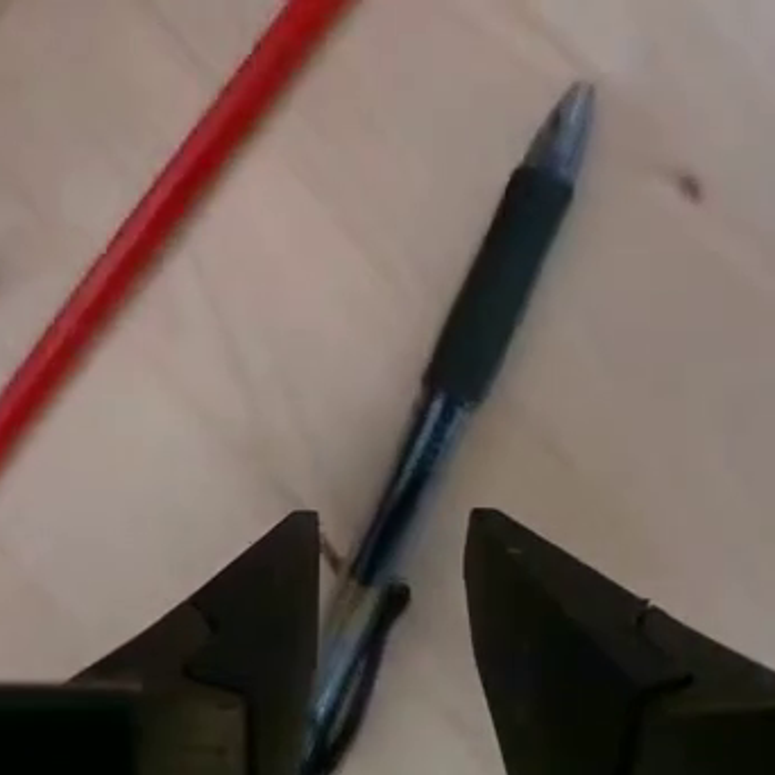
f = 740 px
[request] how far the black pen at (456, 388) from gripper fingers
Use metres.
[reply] 0.027 meters
